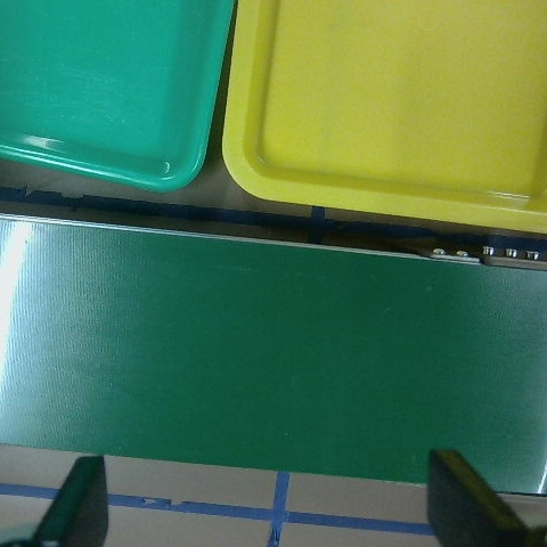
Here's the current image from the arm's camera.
how much do we translate the arm in the plane normal to the approach direction to target the shallow yellow plastic tray at pixel 405,103
Answer in cm. Use signs: + is left and up.
-11.4, 15.3
The shallow yellow plastic tray at pixel 405,103: how far in front of the fingers, along the direction the hand points (cm)?
23.2
